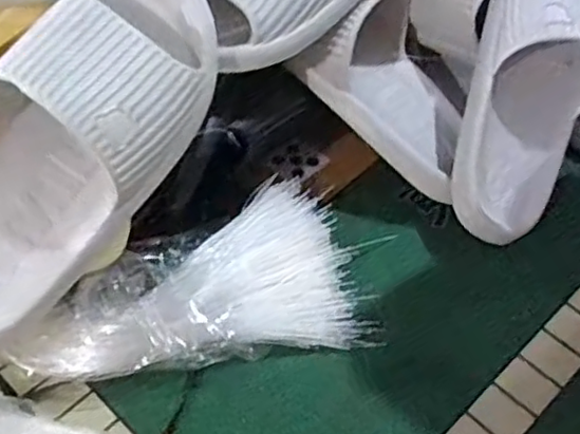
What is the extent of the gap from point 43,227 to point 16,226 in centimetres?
1.6

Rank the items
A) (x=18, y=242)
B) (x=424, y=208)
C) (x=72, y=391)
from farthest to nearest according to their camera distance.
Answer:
(x=424, y=208) → (x=72, y=391) → (x=18, y=242)

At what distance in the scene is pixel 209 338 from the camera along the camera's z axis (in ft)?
1.555

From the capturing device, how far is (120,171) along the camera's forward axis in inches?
16.72

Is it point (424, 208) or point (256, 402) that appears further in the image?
point (424, 208)

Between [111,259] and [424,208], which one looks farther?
[424,208]

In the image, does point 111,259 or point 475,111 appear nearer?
point 111,259

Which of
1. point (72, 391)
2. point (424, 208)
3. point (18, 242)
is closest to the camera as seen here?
point (18, 242)

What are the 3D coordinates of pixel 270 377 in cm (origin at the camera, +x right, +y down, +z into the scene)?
(-1.3, 11.5, 48.0)

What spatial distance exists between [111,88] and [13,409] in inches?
9.02

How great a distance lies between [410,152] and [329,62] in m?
0.094

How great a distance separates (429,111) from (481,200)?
0.337ft

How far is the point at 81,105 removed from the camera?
41.3cm

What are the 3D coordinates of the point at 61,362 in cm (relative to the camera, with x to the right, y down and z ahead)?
(-15.7, 10.2, 48.0)

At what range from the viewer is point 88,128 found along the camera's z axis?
41.3cm

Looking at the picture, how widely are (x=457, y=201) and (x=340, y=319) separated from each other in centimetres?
13.2

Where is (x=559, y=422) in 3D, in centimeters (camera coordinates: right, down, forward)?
(18.9, 14.4, 45.3)

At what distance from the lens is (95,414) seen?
0.479 meters

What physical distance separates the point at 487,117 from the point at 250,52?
0.190 metres

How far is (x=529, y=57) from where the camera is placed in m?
0.522

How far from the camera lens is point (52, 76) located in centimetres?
41.0

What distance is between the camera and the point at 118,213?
43.9cm

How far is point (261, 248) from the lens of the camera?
517 mm
